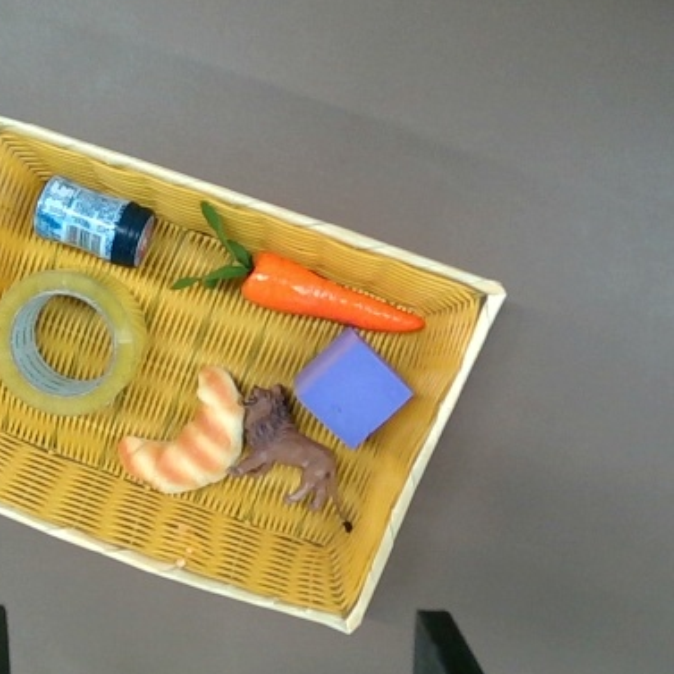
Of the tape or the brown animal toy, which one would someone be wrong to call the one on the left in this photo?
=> The brown animal toy.
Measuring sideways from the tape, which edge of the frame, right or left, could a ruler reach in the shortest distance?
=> Left.
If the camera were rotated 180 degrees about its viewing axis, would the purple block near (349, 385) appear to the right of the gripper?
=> No.
